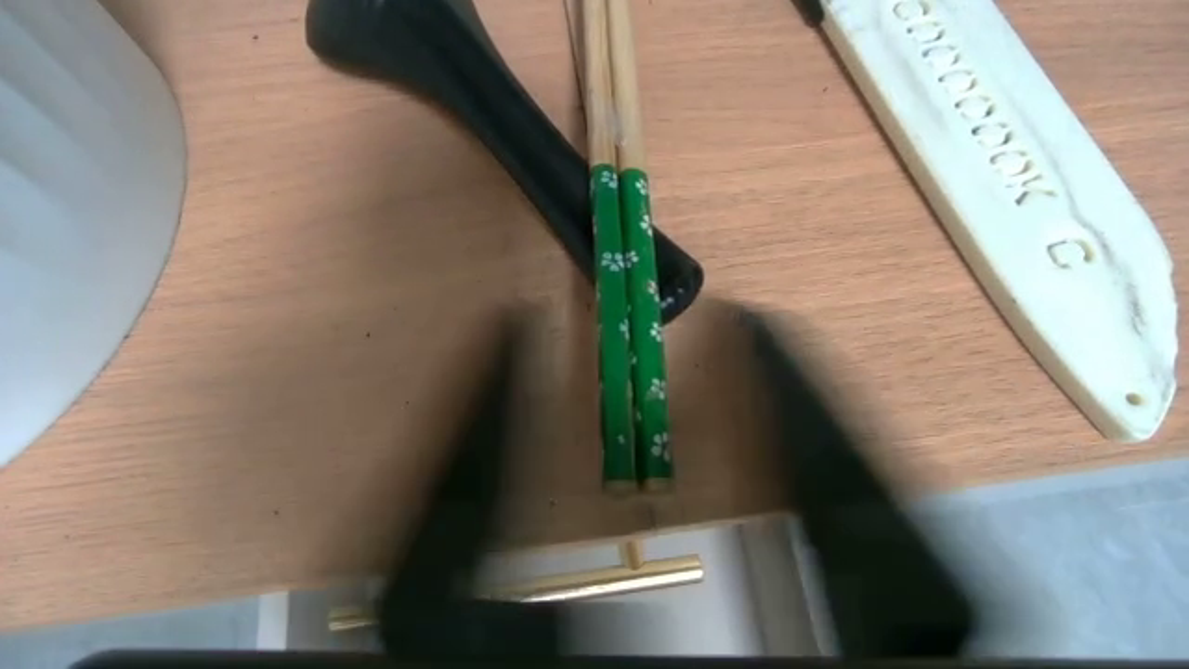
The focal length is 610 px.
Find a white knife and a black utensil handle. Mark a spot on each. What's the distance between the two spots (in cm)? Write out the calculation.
White knife: at (1004, 168), depth ≈ 15.8 cm
Black utensil handle: at (502, 131), depth ≈ 16.0 cm
Offset across the image ≈ 13.2 cm
Depth offset = 16.0 - 15.8 = 0.2 cm
Distance = sqrt(offset across the image^2 + depth offset^2) = sqrt(13.2^2 + 0.2^2) = 13.2 cm
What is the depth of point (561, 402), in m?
0.151
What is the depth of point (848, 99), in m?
0.181
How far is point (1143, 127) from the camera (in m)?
0.183
